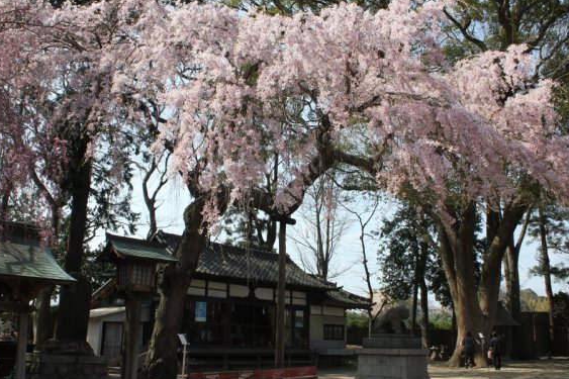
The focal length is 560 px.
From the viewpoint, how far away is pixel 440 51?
9.11m

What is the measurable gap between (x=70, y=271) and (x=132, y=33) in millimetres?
5482

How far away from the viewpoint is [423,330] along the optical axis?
29607 mm

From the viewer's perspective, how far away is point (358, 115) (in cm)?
928

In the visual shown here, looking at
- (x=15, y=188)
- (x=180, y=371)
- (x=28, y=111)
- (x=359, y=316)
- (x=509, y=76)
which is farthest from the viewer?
(x=359, y=316)

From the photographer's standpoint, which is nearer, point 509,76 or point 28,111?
point 28,111

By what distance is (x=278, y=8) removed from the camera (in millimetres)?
17035

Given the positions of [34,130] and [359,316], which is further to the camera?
[359,316]

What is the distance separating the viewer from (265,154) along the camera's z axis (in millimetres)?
9486

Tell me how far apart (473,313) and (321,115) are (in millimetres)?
13314

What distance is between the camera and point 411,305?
1349 inches

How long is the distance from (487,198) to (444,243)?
37.4ft

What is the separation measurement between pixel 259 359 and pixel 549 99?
41.0ft

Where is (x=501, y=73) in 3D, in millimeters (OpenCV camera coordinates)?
(4232, -2264, 10894)

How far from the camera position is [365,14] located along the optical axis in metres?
8.72

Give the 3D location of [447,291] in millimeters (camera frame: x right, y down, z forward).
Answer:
(8591, 5392, 29429)

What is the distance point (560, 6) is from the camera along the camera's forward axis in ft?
56.1

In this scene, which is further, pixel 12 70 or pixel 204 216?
pixel 204 216

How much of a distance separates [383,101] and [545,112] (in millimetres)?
3098

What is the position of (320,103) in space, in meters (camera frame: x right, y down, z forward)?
(0.56, -1.32, 8.57)

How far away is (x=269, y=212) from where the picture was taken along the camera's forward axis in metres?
11.3

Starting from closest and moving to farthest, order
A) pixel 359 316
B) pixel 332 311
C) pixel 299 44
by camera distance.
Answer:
pixel 299 44 < pixel 332 311 < pixel 359 316

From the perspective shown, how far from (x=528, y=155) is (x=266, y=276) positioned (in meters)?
12.7
